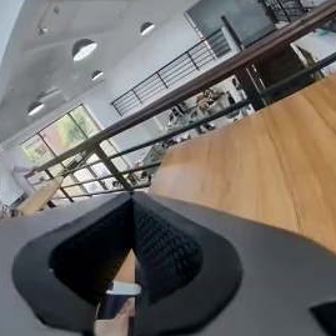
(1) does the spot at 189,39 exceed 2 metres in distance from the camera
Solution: Yes
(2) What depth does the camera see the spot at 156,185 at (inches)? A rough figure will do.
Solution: 33 inches
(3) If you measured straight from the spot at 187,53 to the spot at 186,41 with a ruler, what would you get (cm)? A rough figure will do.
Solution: 38 centimetres
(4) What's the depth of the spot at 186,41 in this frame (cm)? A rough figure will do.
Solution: 518 centimetres
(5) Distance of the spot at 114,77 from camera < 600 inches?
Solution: Yes
